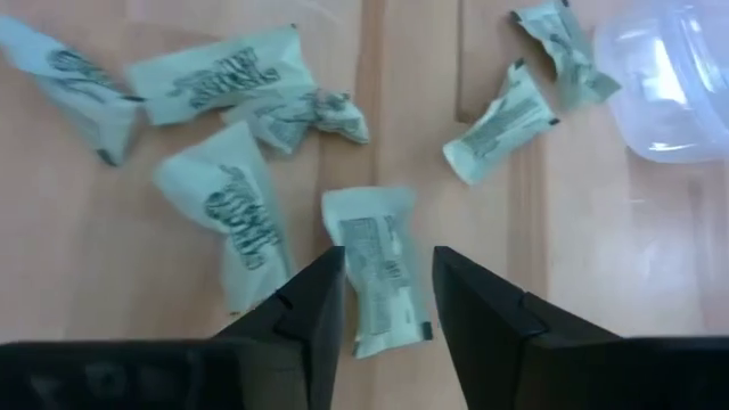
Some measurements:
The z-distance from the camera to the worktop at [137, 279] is 123 millimetres.
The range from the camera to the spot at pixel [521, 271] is 153 millimetres.
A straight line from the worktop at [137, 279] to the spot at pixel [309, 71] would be 98 millimetres long.
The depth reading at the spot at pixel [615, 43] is 174 millimetres.
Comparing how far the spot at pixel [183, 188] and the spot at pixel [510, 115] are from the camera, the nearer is the spot at pixel [183, 188].
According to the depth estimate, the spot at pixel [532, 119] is 159 millimetres from the camera.
